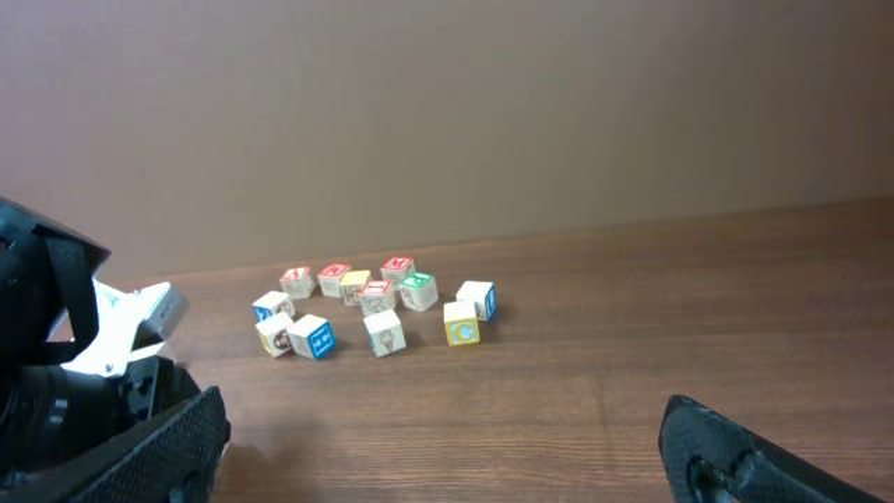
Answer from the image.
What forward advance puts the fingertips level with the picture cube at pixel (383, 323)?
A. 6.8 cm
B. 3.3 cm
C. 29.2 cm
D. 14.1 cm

C.

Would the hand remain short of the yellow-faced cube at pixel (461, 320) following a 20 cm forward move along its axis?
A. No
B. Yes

B.

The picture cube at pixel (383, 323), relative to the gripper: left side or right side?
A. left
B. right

A.

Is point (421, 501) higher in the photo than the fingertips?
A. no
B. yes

A.

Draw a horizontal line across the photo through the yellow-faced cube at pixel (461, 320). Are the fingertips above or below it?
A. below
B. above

A.

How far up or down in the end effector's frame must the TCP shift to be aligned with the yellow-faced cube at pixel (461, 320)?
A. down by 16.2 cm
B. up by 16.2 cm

A.

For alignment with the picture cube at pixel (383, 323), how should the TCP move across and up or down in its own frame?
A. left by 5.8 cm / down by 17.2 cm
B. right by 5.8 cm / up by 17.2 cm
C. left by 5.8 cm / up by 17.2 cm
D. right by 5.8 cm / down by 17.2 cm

A.

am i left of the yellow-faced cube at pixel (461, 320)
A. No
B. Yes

B.

